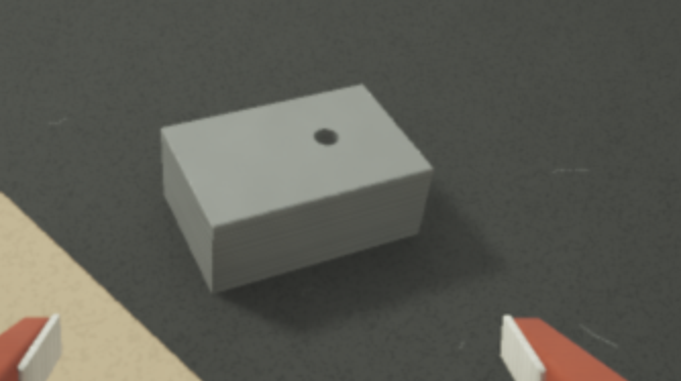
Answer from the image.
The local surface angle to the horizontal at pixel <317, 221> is 90 deg.
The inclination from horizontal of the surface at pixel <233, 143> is 0 deg.
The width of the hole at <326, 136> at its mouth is 9 millimeters.
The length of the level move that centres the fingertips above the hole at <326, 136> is 130 millimeters.
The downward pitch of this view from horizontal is 42 deg.
